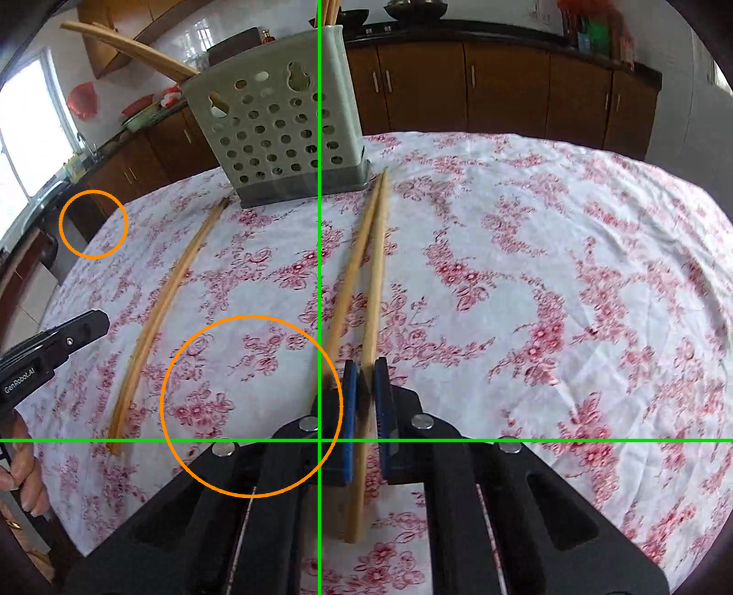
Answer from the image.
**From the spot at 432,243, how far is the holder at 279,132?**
Approx. 14.7 centimeters

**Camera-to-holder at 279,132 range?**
Approx. 19.0 centimeters

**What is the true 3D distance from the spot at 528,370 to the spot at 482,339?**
Approx. 2.9 centimeters

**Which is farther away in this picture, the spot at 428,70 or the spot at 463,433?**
The spot at 428,70

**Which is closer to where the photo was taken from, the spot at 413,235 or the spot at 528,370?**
The spot at 528,370

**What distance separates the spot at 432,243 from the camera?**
Approx. 17.8 centimeters

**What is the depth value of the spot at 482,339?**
Approx. 13.1 centimeters

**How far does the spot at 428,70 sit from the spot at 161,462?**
Approx. 141.3 centimeters

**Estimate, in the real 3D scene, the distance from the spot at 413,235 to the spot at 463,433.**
Approx. 12.8 centimeters

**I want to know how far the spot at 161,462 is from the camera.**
Approx. 11.1 centimeters

